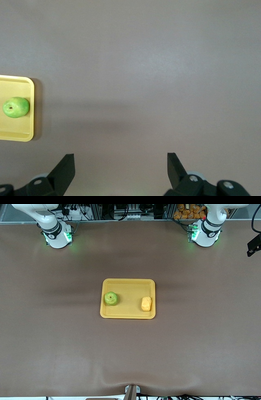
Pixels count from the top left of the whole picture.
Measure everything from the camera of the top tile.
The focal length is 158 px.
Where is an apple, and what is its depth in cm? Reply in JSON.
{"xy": [15, 107], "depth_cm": 58.2}
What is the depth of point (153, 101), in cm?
63.6
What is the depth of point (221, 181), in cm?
9.9
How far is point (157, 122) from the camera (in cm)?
64.6
